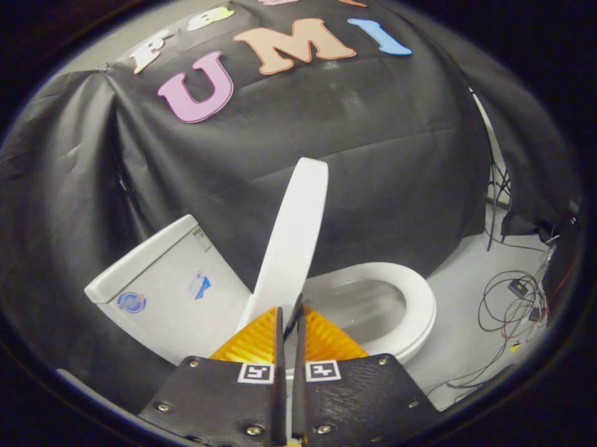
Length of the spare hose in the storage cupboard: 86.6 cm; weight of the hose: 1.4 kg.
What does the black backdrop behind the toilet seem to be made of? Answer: Fabric or thin plastic sheeting
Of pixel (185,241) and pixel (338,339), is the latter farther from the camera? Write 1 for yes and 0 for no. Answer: 0
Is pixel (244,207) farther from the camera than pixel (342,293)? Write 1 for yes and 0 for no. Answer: 1
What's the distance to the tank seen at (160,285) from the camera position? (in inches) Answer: Roughly 11.4 inches.
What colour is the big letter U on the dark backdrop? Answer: The letter U is purple.
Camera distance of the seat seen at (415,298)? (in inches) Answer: Close to 13.3 inches.
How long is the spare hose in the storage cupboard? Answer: The spare hose is 86.6 cm long.
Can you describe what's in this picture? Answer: A gripper with orange-yellow fingers reaches towards a white toilet with its lid partly raised, in front of a black cloth backdrop with colourful letters, and there are loose cables on the floor to the right.
